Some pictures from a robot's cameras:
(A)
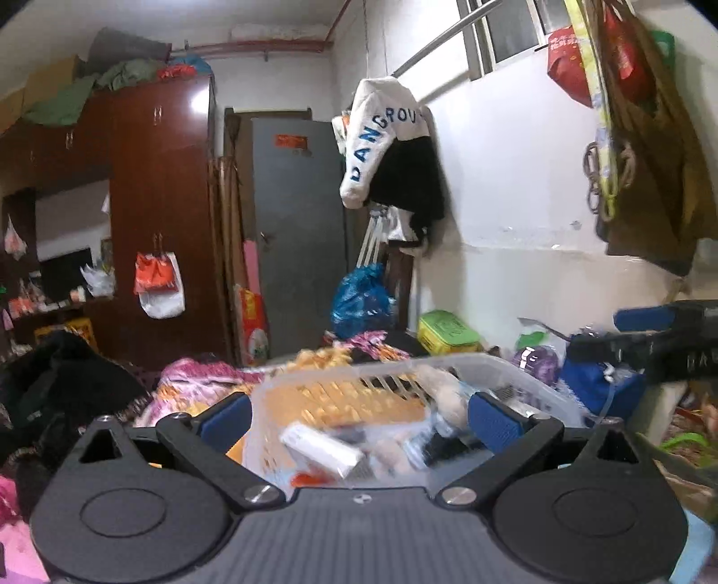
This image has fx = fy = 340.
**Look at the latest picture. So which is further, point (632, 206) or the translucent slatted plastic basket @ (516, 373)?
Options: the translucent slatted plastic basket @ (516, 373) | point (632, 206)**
point (632, 206)

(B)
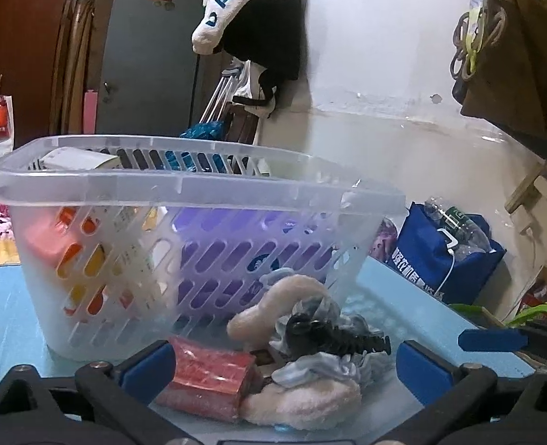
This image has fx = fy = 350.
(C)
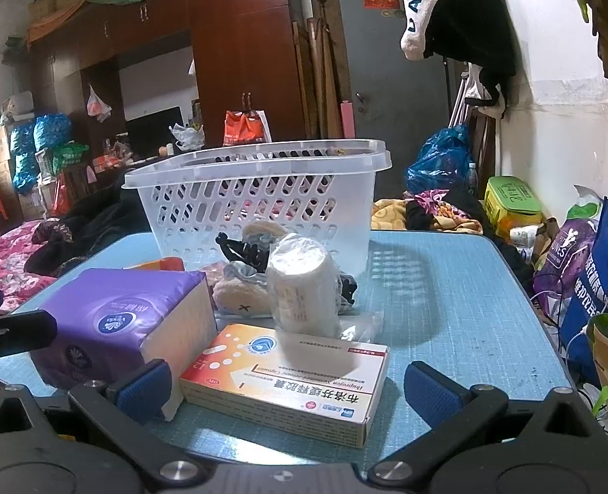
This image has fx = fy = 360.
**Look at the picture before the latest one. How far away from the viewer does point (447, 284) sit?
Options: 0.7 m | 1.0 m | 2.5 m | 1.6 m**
0.7 m

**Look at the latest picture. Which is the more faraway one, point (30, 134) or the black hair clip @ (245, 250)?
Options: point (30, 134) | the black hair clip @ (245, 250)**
point (30, 134)

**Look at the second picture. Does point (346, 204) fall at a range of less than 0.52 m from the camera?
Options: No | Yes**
Yes

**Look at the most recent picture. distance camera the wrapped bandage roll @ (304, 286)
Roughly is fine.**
0.2 m

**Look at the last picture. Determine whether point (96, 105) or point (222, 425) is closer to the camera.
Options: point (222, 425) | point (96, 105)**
point (222, 425)

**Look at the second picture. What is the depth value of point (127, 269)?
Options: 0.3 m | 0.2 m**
0.2 m

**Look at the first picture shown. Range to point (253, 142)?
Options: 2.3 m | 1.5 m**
2.3 m

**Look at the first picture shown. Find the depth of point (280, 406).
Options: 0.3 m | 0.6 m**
0.3 m

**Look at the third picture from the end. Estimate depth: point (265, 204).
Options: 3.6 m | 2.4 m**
2.4 m

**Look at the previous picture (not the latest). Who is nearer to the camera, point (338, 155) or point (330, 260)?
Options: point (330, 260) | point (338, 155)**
point (330, 260)

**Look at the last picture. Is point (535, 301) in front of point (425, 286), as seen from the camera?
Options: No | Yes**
No

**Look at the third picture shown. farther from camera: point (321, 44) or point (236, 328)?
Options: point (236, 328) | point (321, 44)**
point (321, 44)

